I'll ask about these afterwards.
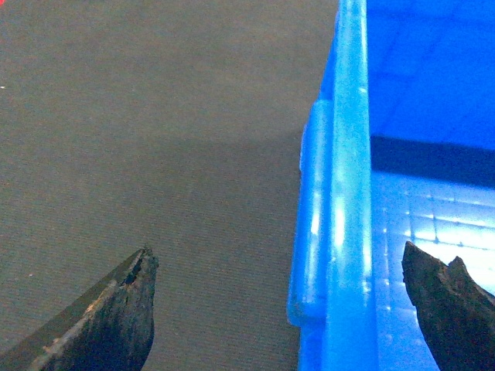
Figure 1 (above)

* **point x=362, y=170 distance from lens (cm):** 11
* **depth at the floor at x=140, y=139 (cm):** 33
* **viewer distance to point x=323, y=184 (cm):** 12
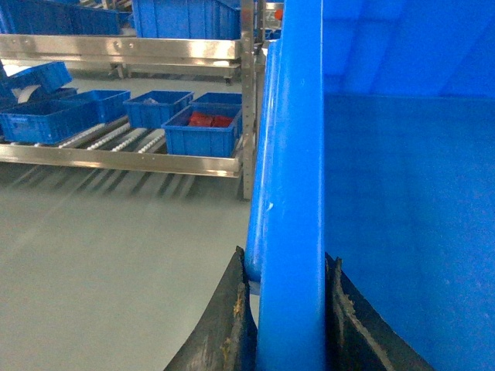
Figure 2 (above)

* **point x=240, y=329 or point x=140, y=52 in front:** point x=240, y=329
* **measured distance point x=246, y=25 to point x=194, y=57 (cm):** 25
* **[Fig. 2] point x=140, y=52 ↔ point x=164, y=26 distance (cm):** 15
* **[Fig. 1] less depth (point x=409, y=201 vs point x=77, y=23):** point x=409, y=201
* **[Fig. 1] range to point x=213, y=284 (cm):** 26
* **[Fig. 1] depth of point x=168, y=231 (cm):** 28
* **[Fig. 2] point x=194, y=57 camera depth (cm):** 127
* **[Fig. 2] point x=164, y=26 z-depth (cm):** 123
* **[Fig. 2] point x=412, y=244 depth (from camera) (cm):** 24
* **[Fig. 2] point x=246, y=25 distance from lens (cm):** 129
